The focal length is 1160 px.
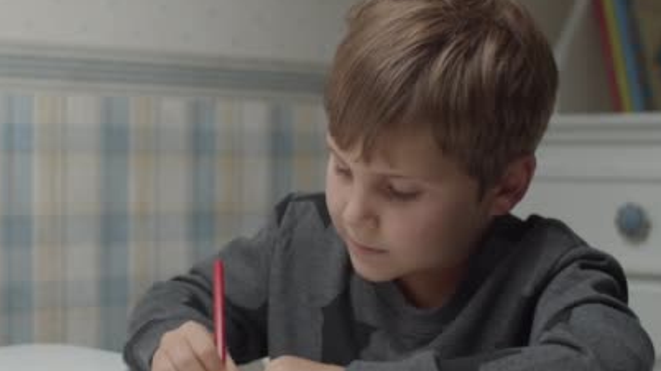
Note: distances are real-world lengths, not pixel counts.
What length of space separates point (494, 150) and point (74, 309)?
960 millimetres

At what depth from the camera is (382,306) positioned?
3.70ft

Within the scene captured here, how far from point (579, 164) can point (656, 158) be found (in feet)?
0.50

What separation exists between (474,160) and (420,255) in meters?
0.10

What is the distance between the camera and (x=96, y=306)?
182 cm

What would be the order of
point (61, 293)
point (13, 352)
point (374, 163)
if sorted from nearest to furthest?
point (374, 163) → point (13, 352) → point (61, 293)

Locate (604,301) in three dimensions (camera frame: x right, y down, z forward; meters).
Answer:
(0.23, 0.10, 0.96)

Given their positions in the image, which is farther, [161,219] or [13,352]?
[161,219]

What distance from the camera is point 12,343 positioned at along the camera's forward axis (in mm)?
1720

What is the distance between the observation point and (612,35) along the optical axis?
229cm

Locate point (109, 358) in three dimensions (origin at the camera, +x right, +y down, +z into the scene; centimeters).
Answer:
(-24, 19, 123)

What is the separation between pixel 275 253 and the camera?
4.04ft

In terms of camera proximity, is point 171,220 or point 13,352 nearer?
point 13,352

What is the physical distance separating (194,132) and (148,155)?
0.10 meters

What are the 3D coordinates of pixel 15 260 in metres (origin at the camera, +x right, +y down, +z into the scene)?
(-0.47, 0.11, 1.72)

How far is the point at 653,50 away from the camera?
234 centimetres

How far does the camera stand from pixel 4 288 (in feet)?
5.61

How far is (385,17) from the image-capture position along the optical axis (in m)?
1.03

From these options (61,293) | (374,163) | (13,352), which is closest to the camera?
(374,163)

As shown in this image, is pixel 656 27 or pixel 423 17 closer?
pixel 423 17

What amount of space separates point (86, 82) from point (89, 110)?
4cm

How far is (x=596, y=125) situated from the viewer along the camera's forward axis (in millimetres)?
1982

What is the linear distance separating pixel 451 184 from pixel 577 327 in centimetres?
18
